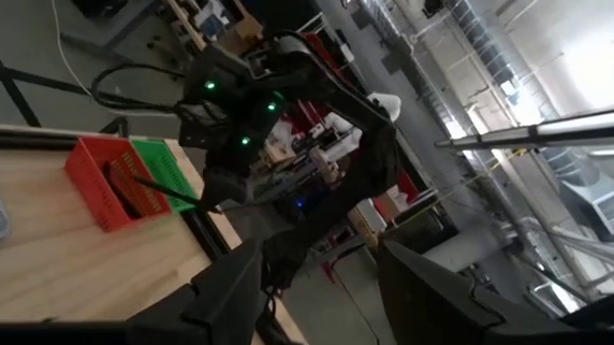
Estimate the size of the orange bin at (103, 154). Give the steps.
Real span: about 15.4 cm
Edges: (87, 137), (138, 222)
Span in pixels = sqrt((138 - 87)^2 + (222 - 137)^2) = 99 px
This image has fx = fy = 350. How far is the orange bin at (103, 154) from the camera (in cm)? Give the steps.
Distance from the camera = focal length * real span / span in pixels = 350 * 15.4 / 99 = 54.4 cm
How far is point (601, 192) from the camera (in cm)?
329.6
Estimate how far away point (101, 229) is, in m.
0.52
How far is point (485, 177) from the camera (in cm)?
434.7
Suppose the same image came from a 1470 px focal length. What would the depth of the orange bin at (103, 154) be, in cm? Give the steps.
Distance from the camera = focal length * real span / span in pixels = 1470 * 15.4 / 99 = 228.7 cm
